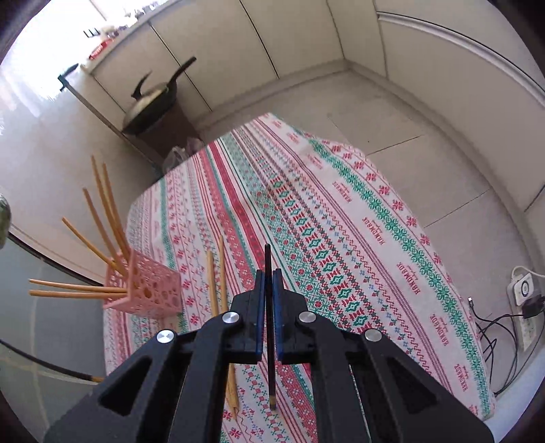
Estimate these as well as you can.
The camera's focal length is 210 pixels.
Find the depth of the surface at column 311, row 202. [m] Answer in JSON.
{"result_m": 0.279}
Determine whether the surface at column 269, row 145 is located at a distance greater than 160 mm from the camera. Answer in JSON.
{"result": true}
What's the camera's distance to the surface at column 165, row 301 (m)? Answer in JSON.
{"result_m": 0.249}
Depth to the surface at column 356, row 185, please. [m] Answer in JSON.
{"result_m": 0.264}
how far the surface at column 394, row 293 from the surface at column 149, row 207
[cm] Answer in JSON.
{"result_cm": 49.5}
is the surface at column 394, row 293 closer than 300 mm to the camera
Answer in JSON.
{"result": true}
